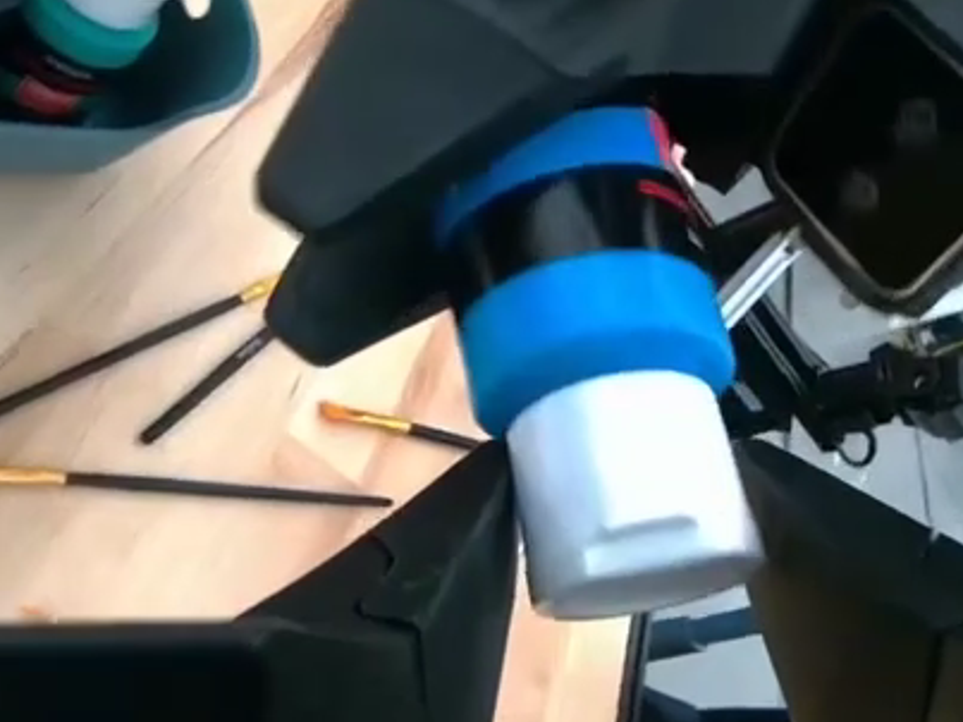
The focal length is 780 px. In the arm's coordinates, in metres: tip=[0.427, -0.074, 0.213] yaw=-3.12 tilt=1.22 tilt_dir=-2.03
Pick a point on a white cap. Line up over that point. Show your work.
White cap: at (632, 488)
Where the gripper would land: (6, 689)
Offset right in the image ≈ -0.016 m (measured in the arm's xy plane; from this camera angle, the point appears right of the landing spot)
Offset up in the image ≈ -0.012 m (measured in the arm's xy plane; from this camera angle, the point appears above the landing spot)
Image right, in the arm's axes = (cos(yaw), sin(yaw)) = (cos(-3.12), sin(-3.12)) = (-1.000, -0.022)
Image up, in the arm's axes = (-sin(yaw), cos(yaw)) = (0.022, -1.000)
Move = offset right × image right + offset up × image up = -0.016 × (-1.000, -0.022) + (-0.012) × (0.022, -1.000) = (0.016, 0.012) m
Goal = tip + move = (0.427, -0.074) + (0.016, 0.012) = (0.443, -0.062) m
Distance to move = √(0.016² + 0.012²) = 0.02000 m
Already lined up (within 0.02 m)? 0.02000 ≥ 0.02, so no
